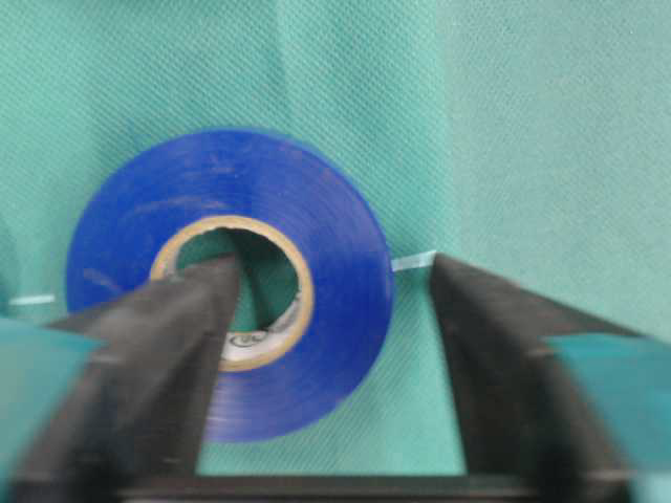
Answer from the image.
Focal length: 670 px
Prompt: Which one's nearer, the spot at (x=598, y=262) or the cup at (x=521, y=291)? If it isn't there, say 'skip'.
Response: skip

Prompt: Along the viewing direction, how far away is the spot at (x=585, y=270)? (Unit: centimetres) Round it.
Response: 18 centimetres

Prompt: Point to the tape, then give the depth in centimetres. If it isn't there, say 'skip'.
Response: (x=351, y=272), 15 centimetres

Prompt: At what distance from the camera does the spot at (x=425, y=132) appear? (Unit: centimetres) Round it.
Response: 17 centimetres

